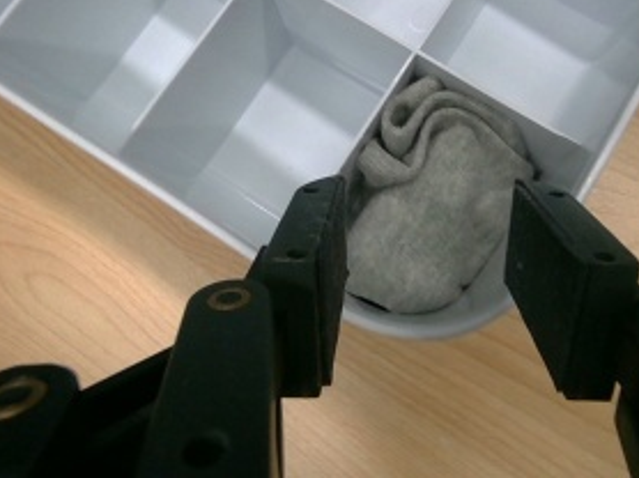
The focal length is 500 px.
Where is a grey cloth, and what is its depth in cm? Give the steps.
Position in the image: (444, 159)
Endpoints: (376, 301), (480, 104)
Size in the image = √((480 − 376)² + (301 − 104)²) = 223 px
Real size ≈ 7.3 cm
Distance = focal length × real size / size in the image = 500 × 7.3 / 223 = 16.4 cm
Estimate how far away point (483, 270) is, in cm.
17.4
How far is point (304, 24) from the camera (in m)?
0.192
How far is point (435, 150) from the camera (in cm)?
16.8
